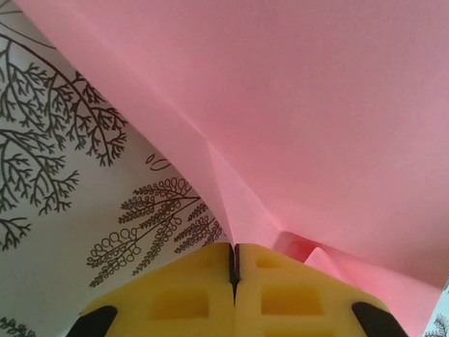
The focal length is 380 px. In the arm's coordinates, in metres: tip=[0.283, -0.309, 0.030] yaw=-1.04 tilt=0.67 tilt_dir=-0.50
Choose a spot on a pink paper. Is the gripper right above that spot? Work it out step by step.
Pink paper: pixel (319, 51)
Where the gripper would land: (204, 241)
Gap right in the image ≈ 0.015 m
Gap up in the image ≈ 0.051 m
Image right, in the arm's axes = (cos(yaw), sin(yaw)) = (cos(-1.04), sin(-1.04)) = (0.506, -0.862)
Image up, in the arm's axes = (-sin(yaw), cos(yaw)) = (0.862, 0.506)
Move = gap right × image right + gap up × image up = 0.015 × (0.506, -0.862) + 0.051 × (0.862, 0.506) = (0.052, 0.013) m
New position = tip + move = (0.283, -0.309) + (0.052, 0.013) = (0.335, -0.296) m
Length of the move = √(0.052² + 0.013²) = 0.054 m
Lined up (within 0.02 m)? 0.054 ≥ 0.02, so no
